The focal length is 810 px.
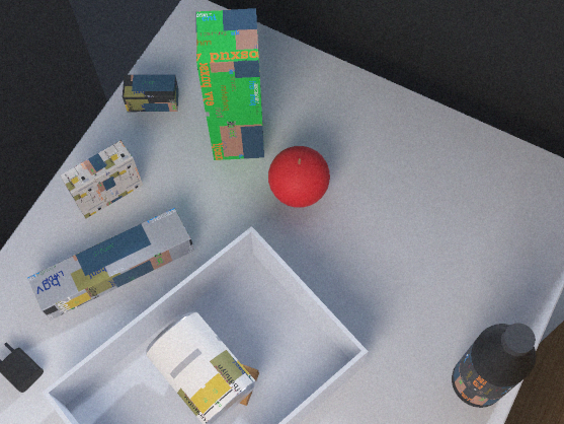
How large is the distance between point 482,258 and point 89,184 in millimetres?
495

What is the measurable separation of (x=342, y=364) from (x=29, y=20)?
0.801 meters

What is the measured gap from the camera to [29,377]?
3.086ft

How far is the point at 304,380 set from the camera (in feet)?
3.138

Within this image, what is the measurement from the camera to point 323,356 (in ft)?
3.177

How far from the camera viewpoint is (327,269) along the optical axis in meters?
1.017

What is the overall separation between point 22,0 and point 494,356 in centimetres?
93.8

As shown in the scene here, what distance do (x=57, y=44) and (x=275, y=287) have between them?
2.360ft

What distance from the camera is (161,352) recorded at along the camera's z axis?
87.4cm

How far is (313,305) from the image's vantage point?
943 mm

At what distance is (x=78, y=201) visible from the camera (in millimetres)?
1003

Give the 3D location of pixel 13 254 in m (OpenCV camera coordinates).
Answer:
(-0.341, 0.053, 1.029)

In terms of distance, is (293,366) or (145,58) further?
(145,58)

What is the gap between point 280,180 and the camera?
100.0 centimetres

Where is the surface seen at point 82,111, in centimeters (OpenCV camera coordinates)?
(-40.4, -20.4, 165.2)
